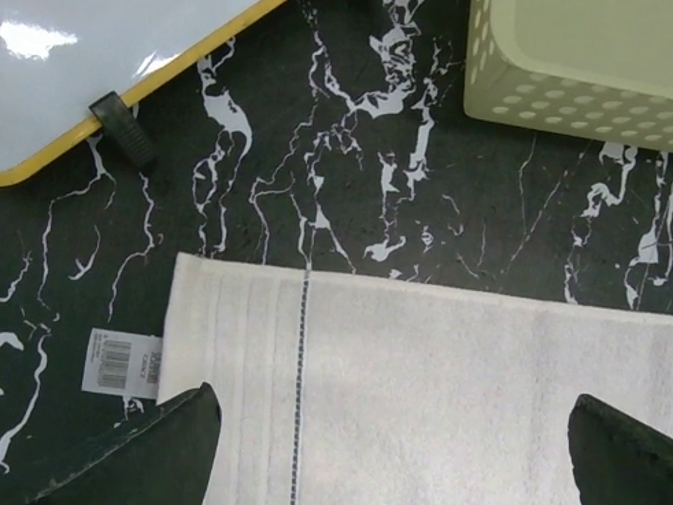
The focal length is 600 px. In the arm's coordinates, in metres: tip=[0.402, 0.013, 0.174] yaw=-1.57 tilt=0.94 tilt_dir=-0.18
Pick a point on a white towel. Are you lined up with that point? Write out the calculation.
White towel: pixel (422, 379)
Where the gripper would land if it went straight down: (322, 378)
Error right in the picture ≈ 0.053 m
Error up in the picture ≈ -0.001 m
Picture right, in the arm's axes = (cos(yaw), sin(yaw)) = (cos(-1.57), sin(-1.57)) = (0.001, -1.000)
Picture up, in the arm's axes = (-sin(yaw), cos(yaw)) = (1.000, 0.001)
Move = error right × picture right + error up × picture up = 0.053 × (0.001, -1.000) + (-0.001) × (1.000, 0.001) = (-0.001, -0.053) m
Goal = tip + move = (0.402, 0.013) + (-0.001, -0.053) = (0.401, -0.040) m
Length of the move = √((-0.001)² + (-0.053)²) = 0.053 m
Lined up (within 0.02 m)? 0.053 ≥ 0.02, so no
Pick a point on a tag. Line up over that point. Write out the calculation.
Tag: pixel (124, 354)
Where the gripper would land if it went straight down: (322, 378)
Error right in the picture ≈ -0.095 m
Error up in the picture ≈ 0.012 m
Picture right, in the arm's axes = (cos(yaw), sin(yaw)) = (cos(-1.57), sin(-1.57)) = (0.001, -1.000)
Picture up, in the arm's axes = (-sin(yaw), cos(yaw)) = (1.000, 0.001)
Move = error right × picture right + error up × picture up = -0.095 × (0.001, -1.000) + 0.012 × (1.000, 0.001) = (0.012, 0.095) m
Goal = tip + move = (0.402, 0.013) + (0.012, 0.095) = (0.414, 0.108) m
Length of the move = √(0.012² + 0.095²) = 0.096 m
Lined up to begin with (within 0.02 m)? 0.096 ≥ 0.02, so no
